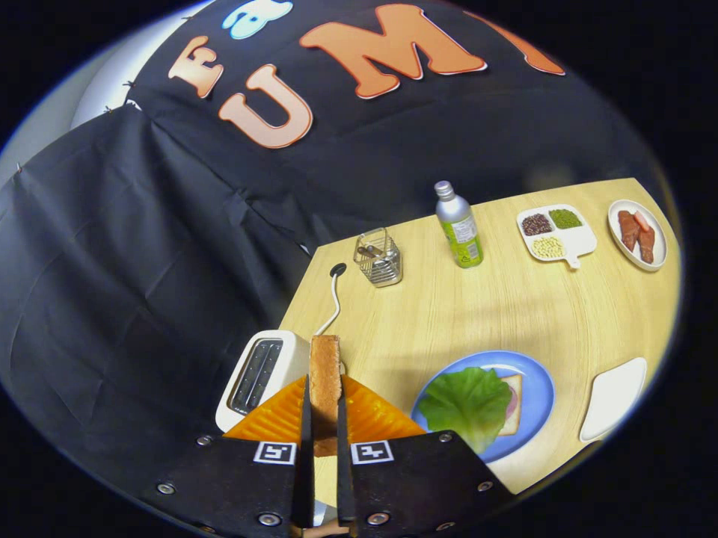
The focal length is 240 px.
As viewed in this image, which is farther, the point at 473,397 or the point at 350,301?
the point at 350,301

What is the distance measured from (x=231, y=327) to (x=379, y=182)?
0.828 metres

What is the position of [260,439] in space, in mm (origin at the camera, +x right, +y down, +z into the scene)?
(-35, 75, 66)

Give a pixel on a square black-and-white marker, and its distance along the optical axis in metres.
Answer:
(274, 452), 0.055 metres

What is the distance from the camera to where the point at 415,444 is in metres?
0.064

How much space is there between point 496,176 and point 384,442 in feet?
2.293

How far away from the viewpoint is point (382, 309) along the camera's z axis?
0.514 meters

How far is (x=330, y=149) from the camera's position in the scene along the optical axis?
2.179ft

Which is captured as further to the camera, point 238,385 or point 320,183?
point 320,183

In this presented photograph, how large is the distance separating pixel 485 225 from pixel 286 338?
19.99 inches

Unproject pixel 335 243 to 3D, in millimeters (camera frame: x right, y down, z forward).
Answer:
(-80, -102, 840)

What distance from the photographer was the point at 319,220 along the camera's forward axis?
1015 millimetres

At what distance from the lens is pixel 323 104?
52.1cm

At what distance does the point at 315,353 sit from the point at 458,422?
0.837 feet

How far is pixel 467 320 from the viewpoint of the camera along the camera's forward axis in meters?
0.391

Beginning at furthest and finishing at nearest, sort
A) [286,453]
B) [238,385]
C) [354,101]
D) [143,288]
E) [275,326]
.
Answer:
1. [275,326]
2. [143,288]
3. [354,101]
4. [238,385]
5. [286,453]

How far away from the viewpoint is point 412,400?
0.329 metres

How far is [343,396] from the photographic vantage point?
0.113 meters
